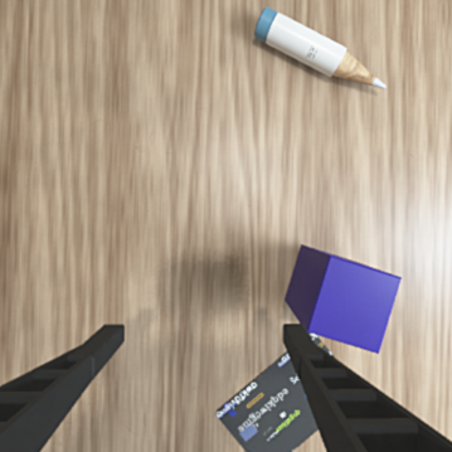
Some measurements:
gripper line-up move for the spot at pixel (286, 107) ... Right: 0.049 m, then up: 0.120 m.
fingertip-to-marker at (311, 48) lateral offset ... Right: 0.062 m.
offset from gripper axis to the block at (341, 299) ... Right: 0.065 m, then up: 0.006 m.
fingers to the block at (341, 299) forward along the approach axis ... 0.022 m.
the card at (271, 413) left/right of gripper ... Right.
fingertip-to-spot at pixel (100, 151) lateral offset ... Left: 0.077 m.
